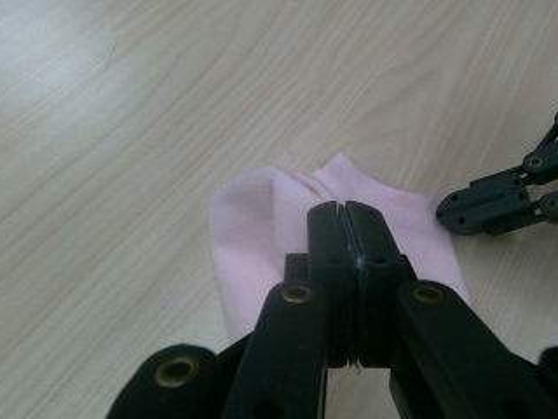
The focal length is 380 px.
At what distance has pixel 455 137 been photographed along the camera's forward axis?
0.21m

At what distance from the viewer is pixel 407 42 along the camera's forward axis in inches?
9.57

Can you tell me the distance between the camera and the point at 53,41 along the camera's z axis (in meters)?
0.24

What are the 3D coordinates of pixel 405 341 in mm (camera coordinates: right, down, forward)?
(23, 23, 66)

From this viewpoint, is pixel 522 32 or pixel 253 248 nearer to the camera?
pixel 253 248

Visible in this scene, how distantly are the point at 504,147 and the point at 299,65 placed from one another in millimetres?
132

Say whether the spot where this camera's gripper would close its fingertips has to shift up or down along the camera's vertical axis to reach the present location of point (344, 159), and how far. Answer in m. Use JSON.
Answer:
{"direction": "up", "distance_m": 0.035}

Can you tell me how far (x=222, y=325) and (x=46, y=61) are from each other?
192 millimetres

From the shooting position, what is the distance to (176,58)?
23.7 cm

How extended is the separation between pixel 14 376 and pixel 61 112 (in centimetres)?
13.7

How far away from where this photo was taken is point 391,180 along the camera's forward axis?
0.665 ft

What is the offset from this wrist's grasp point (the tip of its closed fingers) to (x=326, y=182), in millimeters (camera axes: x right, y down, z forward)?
(8, -22, 88)

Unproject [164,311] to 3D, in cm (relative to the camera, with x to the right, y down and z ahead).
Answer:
(-5.2, 4.7, 17.8)

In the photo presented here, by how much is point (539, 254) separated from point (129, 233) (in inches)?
8.22

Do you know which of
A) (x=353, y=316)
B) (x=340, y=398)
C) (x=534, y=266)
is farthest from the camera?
(x=534, y=266)

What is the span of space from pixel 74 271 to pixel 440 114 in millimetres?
215

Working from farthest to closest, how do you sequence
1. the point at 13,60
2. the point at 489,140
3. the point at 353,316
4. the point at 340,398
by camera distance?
1. the point at 13,60
2. the point at 489,140
3. the point at 340,398
4. the point at 353,316

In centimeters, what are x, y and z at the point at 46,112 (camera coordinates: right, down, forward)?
(-13.1, -5.5, 22.2)

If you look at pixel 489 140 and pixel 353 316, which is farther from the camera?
pixel 489 140

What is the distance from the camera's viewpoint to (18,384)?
0.545 feet

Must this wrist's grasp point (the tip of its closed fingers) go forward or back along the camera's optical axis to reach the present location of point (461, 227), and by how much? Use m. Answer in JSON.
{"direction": "forward", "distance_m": 0.061}

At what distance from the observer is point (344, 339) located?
79 millimetres

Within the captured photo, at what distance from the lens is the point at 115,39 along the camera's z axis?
24.3 cm

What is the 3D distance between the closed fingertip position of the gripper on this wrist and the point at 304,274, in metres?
0.03

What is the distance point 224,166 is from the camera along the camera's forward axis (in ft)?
0.68

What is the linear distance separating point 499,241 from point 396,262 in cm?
14.1

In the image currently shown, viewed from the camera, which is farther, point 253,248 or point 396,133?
point 396,133
